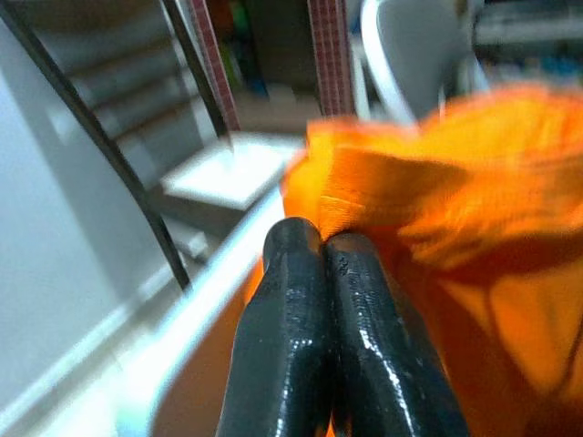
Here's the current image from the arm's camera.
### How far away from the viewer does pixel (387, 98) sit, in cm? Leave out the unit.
49.5

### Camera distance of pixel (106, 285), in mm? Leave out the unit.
1001

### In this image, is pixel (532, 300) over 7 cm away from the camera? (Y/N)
Y

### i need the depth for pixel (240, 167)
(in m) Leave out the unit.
0.855

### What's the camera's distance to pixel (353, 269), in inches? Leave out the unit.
2.8

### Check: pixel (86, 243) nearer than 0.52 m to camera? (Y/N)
N

